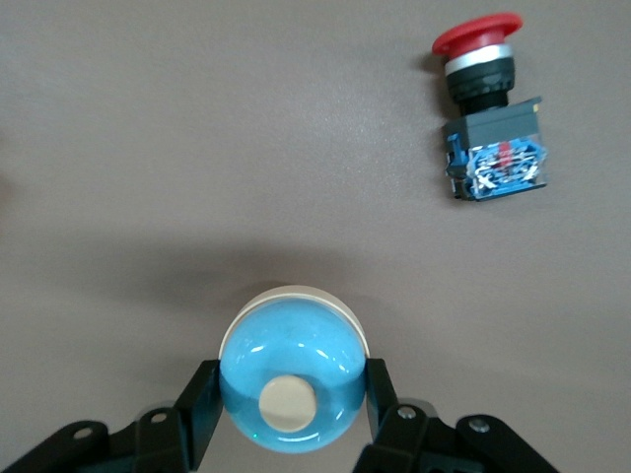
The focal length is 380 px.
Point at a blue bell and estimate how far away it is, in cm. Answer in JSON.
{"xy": [291, 381], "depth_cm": 12.9}
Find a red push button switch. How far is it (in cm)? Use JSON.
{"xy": [484, 108], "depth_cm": 17.2}
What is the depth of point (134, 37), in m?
0.188
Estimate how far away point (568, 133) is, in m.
0.198
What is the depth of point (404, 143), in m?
0.197
